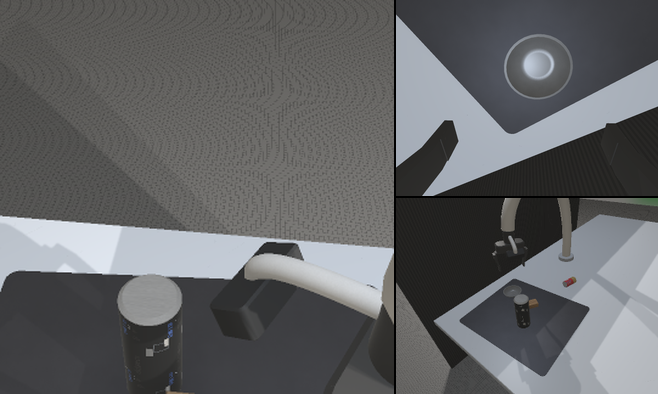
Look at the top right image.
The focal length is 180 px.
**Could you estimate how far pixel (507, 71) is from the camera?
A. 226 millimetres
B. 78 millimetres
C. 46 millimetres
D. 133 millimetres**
A

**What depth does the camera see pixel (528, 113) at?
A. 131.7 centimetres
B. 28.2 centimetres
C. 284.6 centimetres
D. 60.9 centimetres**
B

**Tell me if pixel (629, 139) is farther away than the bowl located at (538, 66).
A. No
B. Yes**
B

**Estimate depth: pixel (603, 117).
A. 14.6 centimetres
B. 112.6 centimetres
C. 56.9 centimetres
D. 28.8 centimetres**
D

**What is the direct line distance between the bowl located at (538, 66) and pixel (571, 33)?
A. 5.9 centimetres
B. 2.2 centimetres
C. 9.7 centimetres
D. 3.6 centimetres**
A

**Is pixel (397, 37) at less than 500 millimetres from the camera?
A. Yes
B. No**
A

